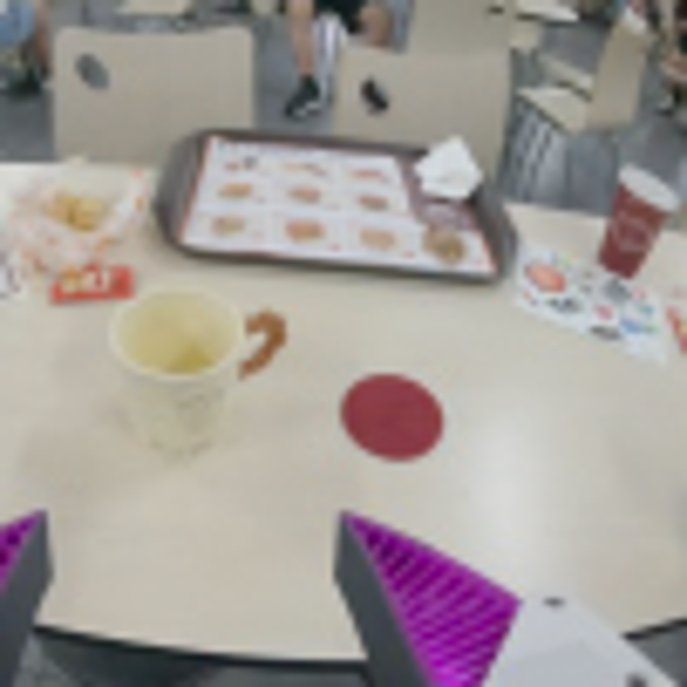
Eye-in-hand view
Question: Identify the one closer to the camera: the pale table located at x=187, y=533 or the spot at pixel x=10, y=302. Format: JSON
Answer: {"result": "pale table located at x=187, y=533"}

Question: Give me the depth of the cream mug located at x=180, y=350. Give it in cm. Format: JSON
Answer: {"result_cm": 45.4}

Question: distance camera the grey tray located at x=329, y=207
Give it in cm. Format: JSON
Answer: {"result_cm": 71.5}

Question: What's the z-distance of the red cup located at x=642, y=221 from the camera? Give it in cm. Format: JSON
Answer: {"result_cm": 66.9}

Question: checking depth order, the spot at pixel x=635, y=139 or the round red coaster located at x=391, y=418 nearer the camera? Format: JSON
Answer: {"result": "round red coaster located at x=391, y=418"}

